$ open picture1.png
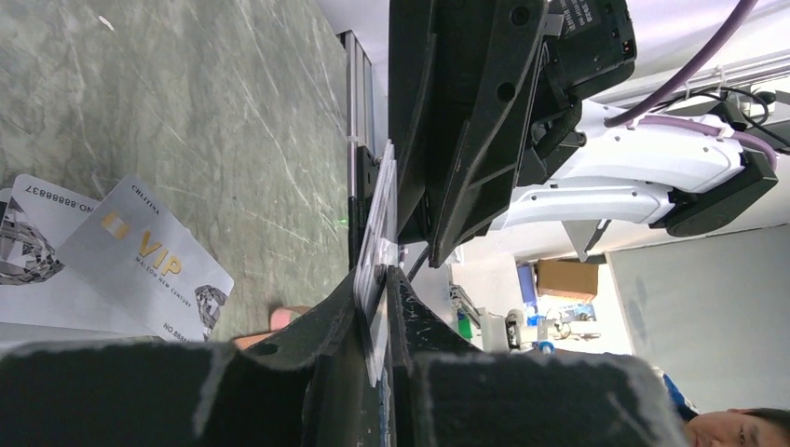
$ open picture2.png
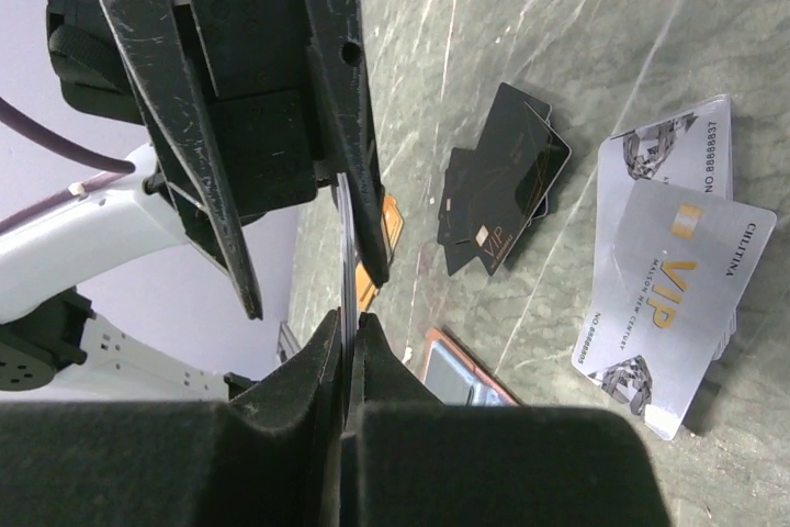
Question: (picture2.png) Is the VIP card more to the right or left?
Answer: right

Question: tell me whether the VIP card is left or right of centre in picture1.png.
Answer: left

